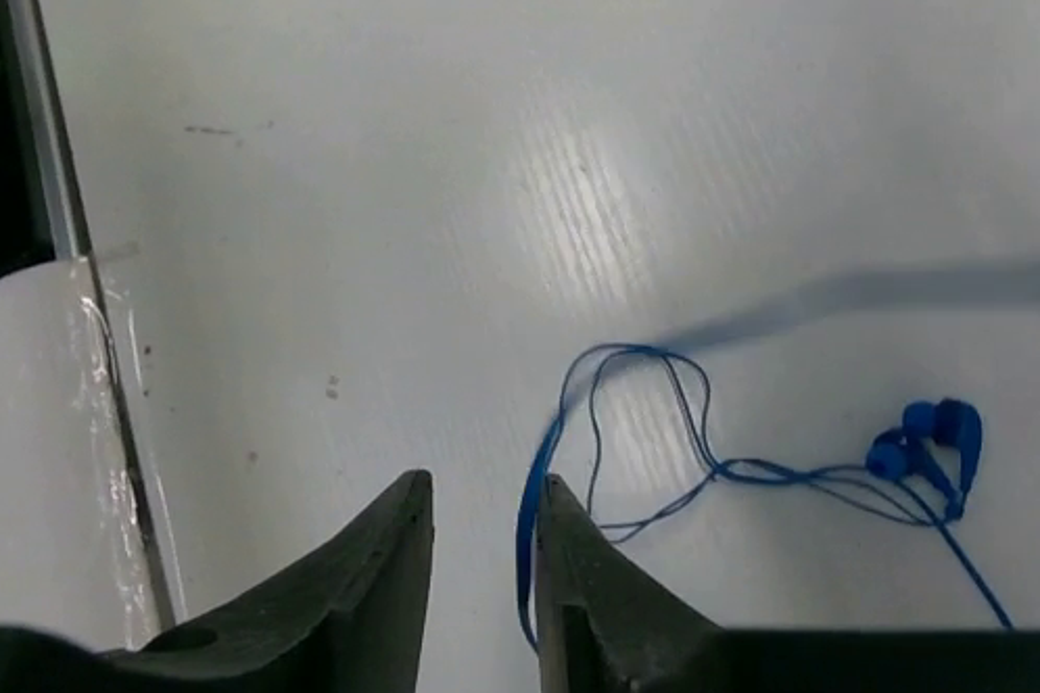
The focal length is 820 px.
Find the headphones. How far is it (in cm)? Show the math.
Location: (949, 422)
Opposite edges: (900, 426), (976, 474)
Span in the image = √((976 - 900)² + (474 - 426)²) = 90 px
True span ≈ 2.9 cm
Depth = focal length × true span / span in the image = 820 × 2.9 / 90 = 26.4 cm
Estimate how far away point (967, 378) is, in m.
0.274
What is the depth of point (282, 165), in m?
0.336
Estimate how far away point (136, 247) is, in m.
0.340
